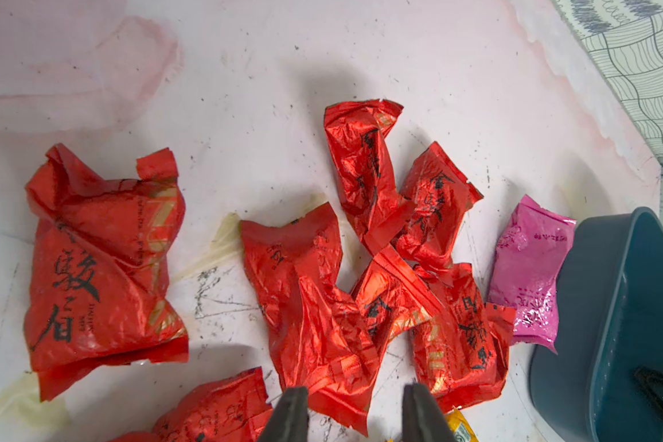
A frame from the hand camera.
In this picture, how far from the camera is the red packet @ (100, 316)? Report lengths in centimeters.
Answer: Approx. 14.1 centimetres
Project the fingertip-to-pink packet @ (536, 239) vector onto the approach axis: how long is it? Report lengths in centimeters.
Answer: Approx. 22.8 centimetres
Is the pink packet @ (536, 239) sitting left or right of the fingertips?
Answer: Right
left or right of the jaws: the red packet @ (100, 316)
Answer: Left
